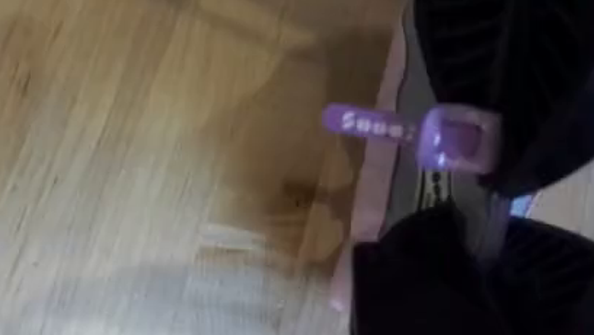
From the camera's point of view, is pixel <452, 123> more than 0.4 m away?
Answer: No.
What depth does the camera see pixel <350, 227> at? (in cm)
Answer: 26.0 cm from the camera.
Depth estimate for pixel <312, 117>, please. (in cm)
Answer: Pixel <312, 117> sits about 27.6 cm away.
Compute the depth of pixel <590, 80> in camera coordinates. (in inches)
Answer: Maybe 3.9 in.
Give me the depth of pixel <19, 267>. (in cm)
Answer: Approximately 24.7 cm.
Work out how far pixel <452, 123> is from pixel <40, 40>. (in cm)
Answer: About 22.1 cm, straight-line.
